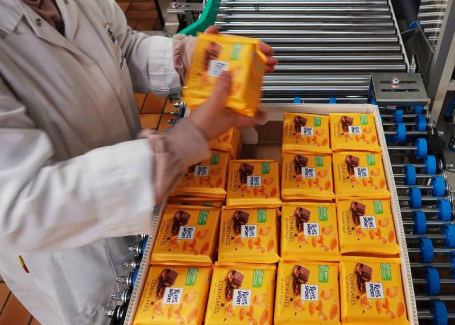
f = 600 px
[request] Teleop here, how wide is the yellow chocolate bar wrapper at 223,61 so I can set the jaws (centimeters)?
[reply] 10.0 cm.
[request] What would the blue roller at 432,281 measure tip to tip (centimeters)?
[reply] 4.1 cm.
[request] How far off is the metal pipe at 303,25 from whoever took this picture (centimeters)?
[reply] 130.2 cm.
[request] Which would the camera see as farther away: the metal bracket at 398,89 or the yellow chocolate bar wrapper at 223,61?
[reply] The metal bracket.
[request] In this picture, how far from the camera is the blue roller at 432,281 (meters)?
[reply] 0.896 m.
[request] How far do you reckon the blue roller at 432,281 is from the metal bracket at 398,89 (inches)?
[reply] 14.8 in.
